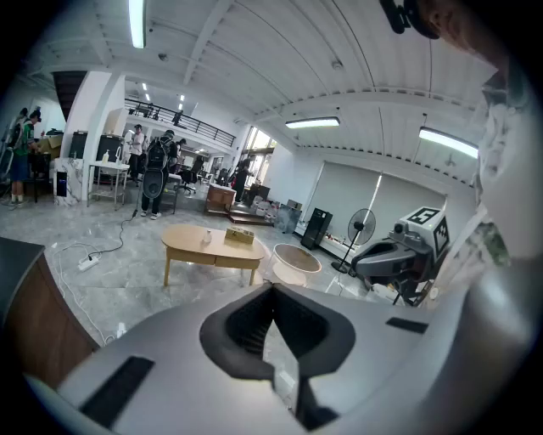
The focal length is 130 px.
Find the distance between the spot at pixel <204, 259> and the camera. Measure in metres. A rough figure will do.
1.0 m.
Which is nearest the camera out of the spot at pixel <307, 125> and the spot at pixel <298, 195>?
The spot at pixel <307, 125>.
am i right that the spot at pixel <242, 123> is further from camera than the spot at pixel <170, 280>
Yes.
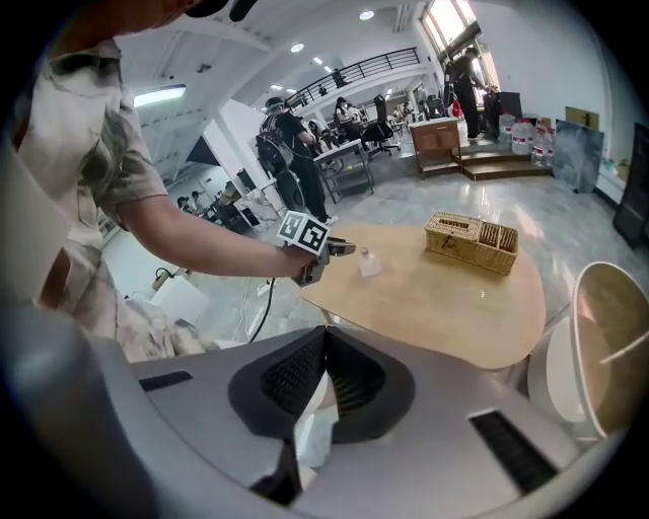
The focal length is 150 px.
Find the distance between the spot at pixel <340, 176> and the camera. Measure in metres. A rough figure will do.
2.6 m.
Which is nearest the camera out of the spot at pixel <443, 217> and the spot at pixel <350, 245>?
The spot at pixel <350, 245>.
am i right that the spot at pixel <435, 176> is further from camera than the spot at pixel <266, 296>
Yes.
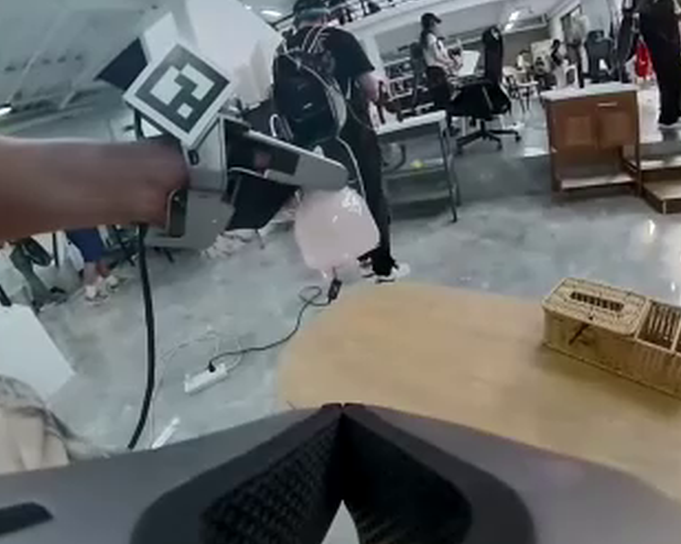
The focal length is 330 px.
Find the distance between the spot at pixel <126, 53> and the camera. Measure in metres. A rough figure will do.
3.6 m.
Which is nearest the camera out of the spot at pixel <536, 320> and the spot at pixel <624, 357>?
The spot at pixel <624, 357>.
am i right that the spot at pixel <241, 298> is further from camera than the spot at pixel <258, 49>
No.
